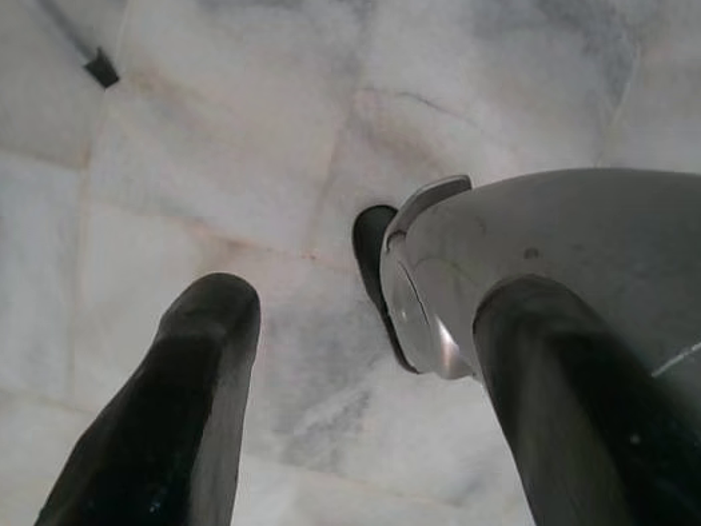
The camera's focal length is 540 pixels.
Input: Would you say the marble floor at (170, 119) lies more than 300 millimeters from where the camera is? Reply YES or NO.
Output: YES.
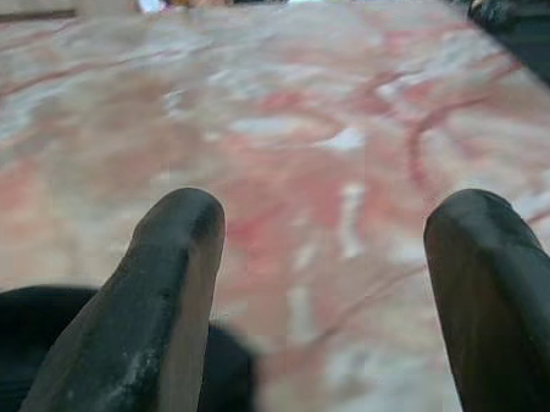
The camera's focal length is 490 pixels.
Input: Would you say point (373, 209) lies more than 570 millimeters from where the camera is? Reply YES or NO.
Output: NO.
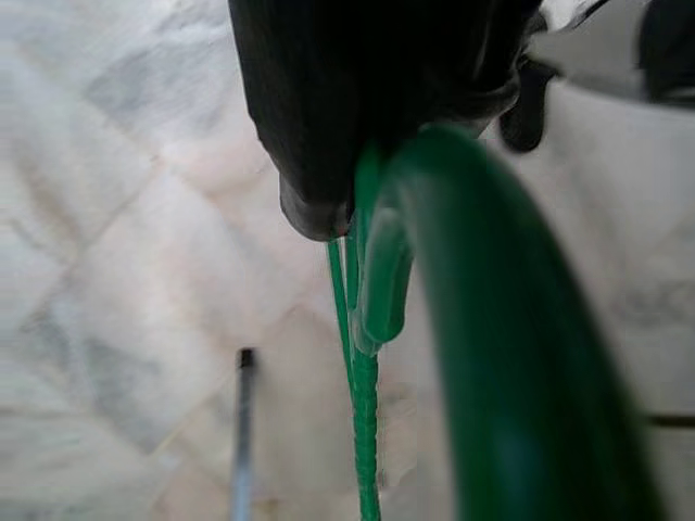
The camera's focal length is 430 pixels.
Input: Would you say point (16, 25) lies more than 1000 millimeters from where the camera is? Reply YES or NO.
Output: NO.
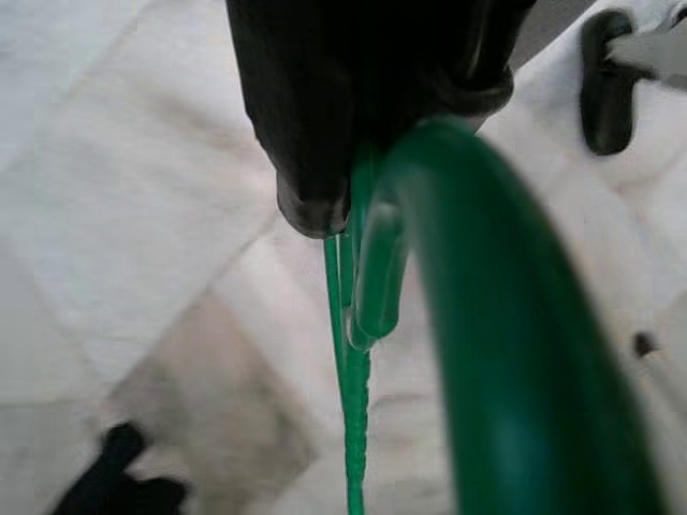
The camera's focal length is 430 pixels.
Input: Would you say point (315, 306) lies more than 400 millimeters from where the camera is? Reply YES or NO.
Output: YES.
